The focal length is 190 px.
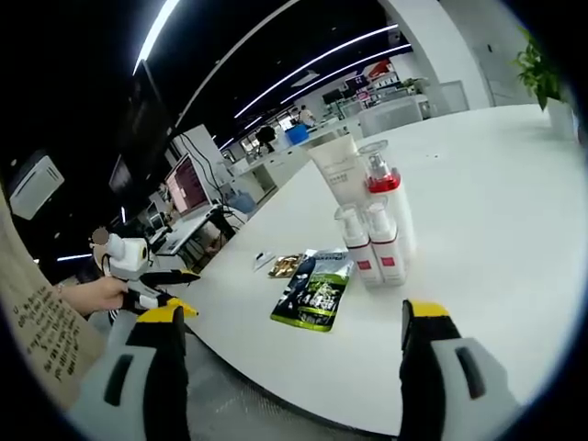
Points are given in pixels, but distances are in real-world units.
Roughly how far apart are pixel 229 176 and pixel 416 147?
3.758 metres

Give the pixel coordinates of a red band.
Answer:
(380,183)

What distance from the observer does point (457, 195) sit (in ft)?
0.864

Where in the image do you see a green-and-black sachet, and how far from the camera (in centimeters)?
(317, 289), 28.2 centimeters

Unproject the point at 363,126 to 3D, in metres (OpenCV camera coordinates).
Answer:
(0.455, -0.600, 1.078)

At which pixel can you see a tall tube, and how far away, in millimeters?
(338,167), 218 millimeters

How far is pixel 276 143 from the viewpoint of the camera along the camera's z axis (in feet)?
9.771

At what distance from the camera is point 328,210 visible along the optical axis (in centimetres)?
49.3

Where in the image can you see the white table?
(496, 211)

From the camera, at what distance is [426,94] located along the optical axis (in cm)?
118.9

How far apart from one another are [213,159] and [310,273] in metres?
4.312

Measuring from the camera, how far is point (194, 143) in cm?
387.6

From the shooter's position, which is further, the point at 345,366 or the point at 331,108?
the point at 331,108

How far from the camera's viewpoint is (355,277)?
269 mm

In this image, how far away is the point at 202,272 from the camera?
23.16 inches

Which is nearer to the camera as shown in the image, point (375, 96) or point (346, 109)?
point (346, 109)

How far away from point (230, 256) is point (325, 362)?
0.466 meters

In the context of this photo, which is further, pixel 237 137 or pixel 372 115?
pixel 237 137

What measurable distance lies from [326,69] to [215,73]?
3.224 metres

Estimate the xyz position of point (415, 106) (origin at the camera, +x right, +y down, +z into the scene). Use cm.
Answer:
(70.0, -64.6, 78.9)

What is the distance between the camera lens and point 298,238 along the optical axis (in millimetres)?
456
